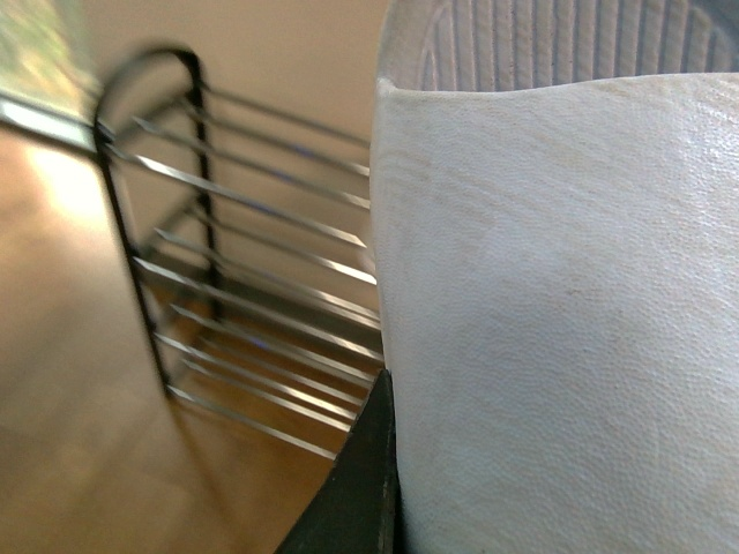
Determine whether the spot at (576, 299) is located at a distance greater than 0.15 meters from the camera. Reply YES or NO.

NO

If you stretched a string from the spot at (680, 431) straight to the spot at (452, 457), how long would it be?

0.030 meters

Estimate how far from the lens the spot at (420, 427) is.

0.069 meters

